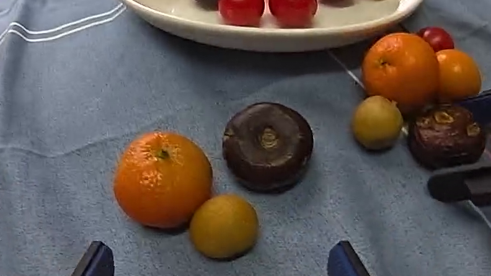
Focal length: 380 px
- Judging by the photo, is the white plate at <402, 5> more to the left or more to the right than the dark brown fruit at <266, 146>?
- Right.
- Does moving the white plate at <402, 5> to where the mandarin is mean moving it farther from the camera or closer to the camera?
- Closer.
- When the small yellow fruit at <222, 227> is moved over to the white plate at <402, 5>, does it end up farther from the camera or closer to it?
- Farther.
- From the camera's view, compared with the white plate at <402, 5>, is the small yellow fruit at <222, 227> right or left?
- Left.
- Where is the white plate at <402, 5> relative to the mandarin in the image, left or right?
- Right.
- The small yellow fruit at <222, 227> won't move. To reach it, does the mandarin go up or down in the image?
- Down.
